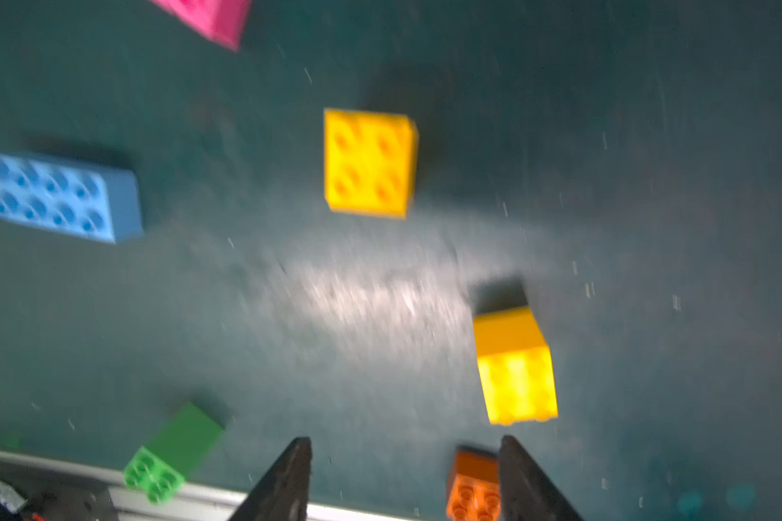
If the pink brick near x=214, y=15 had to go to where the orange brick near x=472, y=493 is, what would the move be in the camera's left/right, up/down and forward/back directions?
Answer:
right 12 cm, then down 23 cm, then forward 7 cm
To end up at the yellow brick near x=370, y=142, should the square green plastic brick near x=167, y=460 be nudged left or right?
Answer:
right
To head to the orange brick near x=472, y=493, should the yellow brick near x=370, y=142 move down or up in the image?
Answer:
down
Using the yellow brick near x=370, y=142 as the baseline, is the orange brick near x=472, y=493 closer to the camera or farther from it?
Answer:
farther
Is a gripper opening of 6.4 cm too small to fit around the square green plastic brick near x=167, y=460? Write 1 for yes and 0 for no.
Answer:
0
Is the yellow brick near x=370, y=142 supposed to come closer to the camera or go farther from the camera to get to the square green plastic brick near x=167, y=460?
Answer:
farther
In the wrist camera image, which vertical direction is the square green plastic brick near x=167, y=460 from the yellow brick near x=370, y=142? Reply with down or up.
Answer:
down
